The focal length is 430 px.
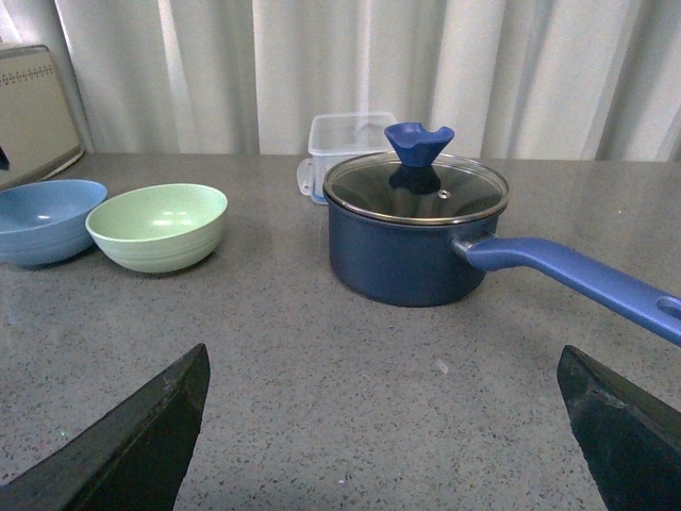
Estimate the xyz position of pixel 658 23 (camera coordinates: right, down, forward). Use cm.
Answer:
(49.9, -37.3, 66.2)

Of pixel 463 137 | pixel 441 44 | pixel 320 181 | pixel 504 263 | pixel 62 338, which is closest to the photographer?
pixel 504 263

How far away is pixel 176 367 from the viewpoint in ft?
0.29

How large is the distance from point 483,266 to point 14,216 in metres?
0.52

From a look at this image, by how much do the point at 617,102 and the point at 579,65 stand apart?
125 mm

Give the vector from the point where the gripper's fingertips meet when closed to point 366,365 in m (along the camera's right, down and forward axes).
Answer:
(0.012, 0.058, 0.223)

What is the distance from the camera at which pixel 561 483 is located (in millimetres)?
243

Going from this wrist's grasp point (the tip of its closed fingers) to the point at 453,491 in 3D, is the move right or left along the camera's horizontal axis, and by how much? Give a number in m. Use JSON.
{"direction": "right", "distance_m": 0.056}

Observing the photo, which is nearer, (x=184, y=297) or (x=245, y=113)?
(x=184, y=297)

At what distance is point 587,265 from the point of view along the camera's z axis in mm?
264

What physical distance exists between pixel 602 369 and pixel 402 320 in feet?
0.93

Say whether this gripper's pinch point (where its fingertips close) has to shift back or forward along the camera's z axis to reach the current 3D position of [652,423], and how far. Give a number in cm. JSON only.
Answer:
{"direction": "back", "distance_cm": 2.7}

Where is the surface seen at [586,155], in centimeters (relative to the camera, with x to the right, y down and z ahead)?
(44.4, -18.9, 75.9)

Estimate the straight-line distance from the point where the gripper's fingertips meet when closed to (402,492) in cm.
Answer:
17.8

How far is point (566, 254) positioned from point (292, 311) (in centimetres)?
22.4

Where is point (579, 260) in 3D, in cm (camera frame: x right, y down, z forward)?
(15.3, 0.0, 27.1)

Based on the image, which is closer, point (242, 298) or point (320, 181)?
point (242, 298)

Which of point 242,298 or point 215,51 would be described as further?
point 215,51

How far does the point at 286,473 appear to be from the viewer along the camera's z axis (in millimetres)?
249

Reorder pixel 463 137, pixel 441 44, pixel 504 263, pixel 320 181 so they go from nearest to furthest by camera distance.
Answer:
1. pixel 504 263
2. pixel 320 181
3. pixel 441 44
4. pixel 463 137

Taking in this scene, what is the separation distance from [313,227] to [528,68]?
1.556 ft

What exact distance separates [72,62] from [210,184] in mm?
332

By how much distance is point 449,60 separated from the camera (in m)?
0.67

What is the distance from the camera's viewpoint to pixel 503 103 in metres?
0.72

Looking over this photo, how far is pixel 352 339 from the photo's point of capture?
0.35m

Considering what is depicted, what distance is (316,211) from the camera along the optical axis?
565 mm

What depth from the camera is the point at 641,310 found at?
230mm
